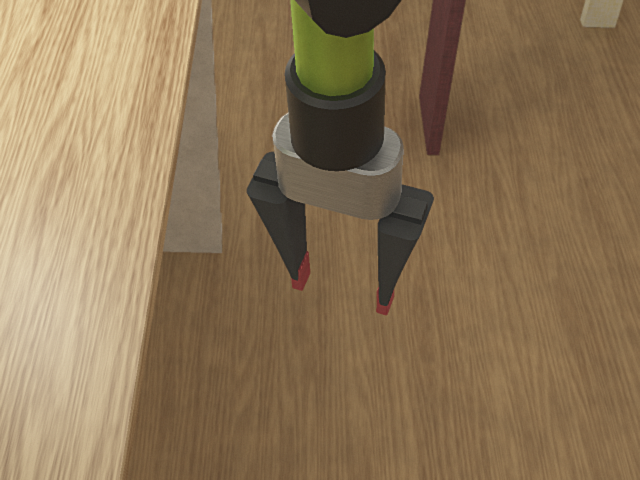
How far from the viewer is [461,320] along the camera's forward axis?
1.89m

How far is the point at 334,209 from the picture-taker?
547 mm

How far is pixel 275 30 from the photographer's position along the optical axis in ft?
8.56

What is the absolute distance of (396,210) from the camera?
0.55 metres

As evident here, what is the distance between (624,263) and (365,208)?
161.6 cm

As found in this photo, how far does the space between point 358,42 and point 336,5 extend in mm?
40

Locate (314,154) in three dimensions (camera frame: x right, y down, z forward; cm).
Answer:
(-0.3, -4.6, 50.0)

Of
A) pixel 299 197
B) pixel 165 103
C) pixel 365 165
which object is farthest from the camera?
pixel 165 103

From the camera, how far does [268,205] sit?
56.8 centimetres

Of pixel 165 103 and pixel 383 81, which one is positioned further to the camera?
pixel 165 103

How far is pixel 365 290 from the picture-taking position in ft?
6.34

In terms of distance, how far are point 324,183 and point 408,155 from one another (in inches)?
68.48

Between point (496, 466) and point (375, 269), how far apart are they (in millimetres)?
509

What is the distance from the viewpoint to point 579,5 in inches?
109.16

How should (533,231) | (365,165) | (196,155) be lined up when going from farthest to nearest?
1. (533,231)
2. (196,155)
3. (365,165)

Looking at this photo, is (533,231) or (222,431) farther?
(533,231)

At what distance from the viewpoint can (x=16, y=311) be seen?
39.80 inches

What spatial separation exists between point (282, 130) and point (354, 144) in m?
0.06

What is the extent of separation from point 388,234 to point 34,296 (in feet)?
1.97

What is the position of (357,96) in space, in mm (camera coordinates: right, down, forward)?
(19, -72, 468)

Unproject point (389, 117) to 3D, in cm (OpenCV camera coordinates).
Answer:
(17.6, -30.9, 235.0)

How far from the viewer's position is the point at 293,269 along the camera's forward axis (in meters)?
0.63

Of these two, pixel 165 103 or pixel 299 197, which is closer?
pixel 299 197
